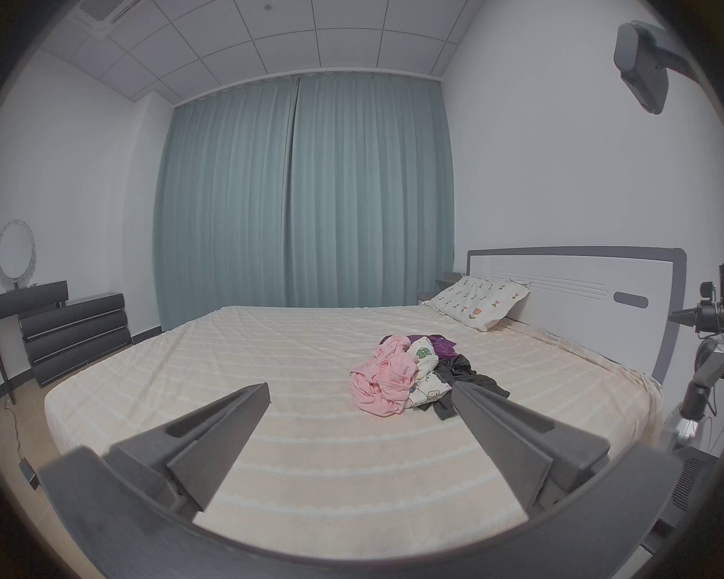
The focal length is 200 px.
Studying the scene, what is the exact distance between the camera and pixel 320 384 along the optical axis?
0.554m

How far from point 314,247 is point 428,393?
5.199ft

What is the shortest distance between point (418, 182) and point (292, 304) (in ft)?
5.526

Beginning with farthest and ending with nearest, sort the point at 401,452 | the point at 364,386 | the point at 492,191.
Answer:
the point at 492,191, the point at 364,386, the point at 401,452

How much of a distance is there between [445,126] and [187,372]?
2745 millimetres

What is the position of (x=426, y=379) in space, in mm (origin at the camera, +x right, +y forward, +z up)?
(172, 492, -238)

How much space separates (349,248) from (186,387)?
5.134 feet

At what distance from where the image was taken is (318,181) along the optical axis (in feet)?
5.539

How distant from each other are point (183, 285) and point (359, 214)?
204.2cm

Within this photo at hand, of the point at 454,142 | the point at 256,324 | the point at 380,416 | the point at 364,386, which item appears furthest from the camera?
the point at 454,142

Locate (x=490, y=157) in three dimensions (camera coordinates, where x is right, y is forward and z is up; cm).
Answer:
(95.8, 115.2, 97.7)

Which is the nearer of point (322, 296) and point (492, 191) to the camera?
point (492, 191)

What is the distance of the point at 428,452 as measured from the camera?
0.315 meters

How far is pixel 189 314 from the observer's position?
70.29 inches

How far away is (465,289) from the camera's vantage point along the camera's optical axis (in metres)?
1.346

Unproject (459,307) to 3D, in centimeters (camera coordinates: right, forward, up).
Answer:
(60.7, 117.4, -11.5)

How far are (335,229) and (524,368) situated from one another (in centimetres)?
167.0

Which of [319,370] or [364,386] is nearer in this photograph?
[364,386]

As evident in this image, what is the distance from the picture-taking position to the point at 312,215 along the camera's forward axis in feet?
5.673

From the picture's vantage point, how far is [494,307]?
0.961 metres

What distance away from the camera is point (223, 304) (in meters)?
1.792

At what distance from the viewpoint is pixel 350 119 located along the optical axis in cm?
161.5

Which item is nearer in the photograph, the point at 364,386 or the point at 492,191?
the point at 364,386
